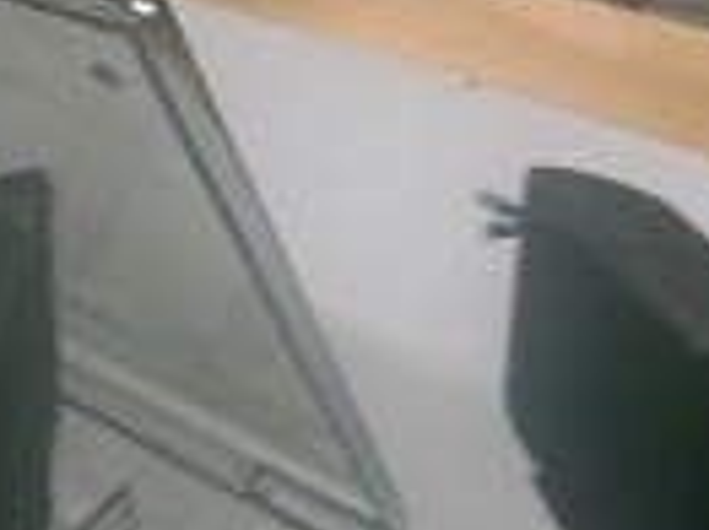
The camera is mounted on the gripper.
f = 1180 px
**What's the straight distance from pixel <598, 73> over to pixel <18, 300>? [cm] Digits only.**
36.8

**What's the straight distance from pixel <262, 40> over to pixel <386, 154>? [cm] Digits only.**
8.1

**What's the straight distance from pixel <695, 143> over to pixel <457, 386>? [cm] Digits only.**
15.5

